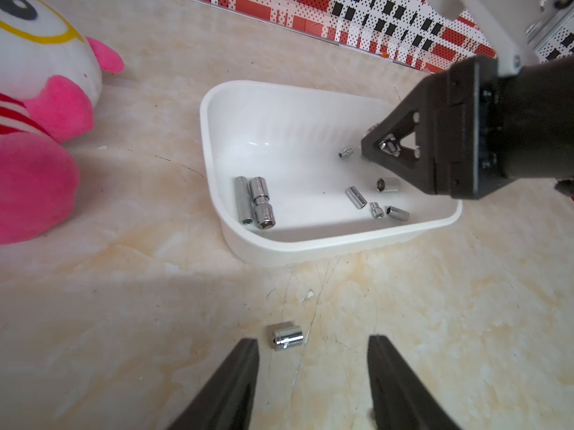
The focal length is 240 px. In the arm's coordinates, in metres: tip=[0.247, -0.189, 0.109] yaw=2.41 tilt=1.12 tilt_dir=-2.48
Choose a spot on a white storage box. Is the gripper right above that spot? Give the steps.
White storage box: pixel (276, 132)
Where the gripper would land: (263, 370)
Offset right in the picture ≈ -0.015 m (measured in the arm's xy plane; from this camera angle, the point appears right of the landing spot)
Offset up in the picture ≈ 0.212 m
Picture right, in the arm's axes = (cos(yaw), sin(yaw)) = (cos(2.41), sin(2.41)) = (-0.744, 0.668)
Picture up, in the arm's axes = (-sin(yaw), cos(yaw)) = (-0.668, -0.744)
Move = offset right · picture right + offset up · picture up = -0.015 · (-0.744, 0.668) + 0.212 · (-0.668, -0.744) = (-0.130, -0.168) m
Goal = tip + move = (0.247, -0.189) + (-0.130, -0.168) = (0.117, -0.357) m
Length of the move = √((-0.130)² + (-0.168)²) = 0.212 m
Lined up (within 0.02 m)? 0.212 ≥ 0.02, so no
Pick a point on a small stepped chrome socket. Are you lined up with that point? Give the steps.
Small stepped chrome socket: pixel (257, 184)
Where the gripper would land: (263, 370)
Offset right in the picture ≈ -0.026 m
Offset up in the picture ≈ 0.140 m
Picture right, in the arm's axes = (cos(yaw), sin(yaw)) = (cos(2.41), sin(2.41)) = (-0.744, 0.668)
Picture up, in the arm's axes = (-sin(yaw), cos(yaw)) = (-0.668, -0.744)
Move = offset right · picture right + offset up · picture up = -0.026 · (-0.744, 0.668) + 0.140 · (-0.668, -0.744) = (-0.074, -0.122) m
Goal = tip + move = (0.247, -0.189) + (-0.074, -0.122) = (0.173, -0.311) m
Length of the move = √((-0.074)² + (-0.122)²) = 0.143 m
Lined up (within 0.02 m)? 0.143 ≥ 0.02, so no
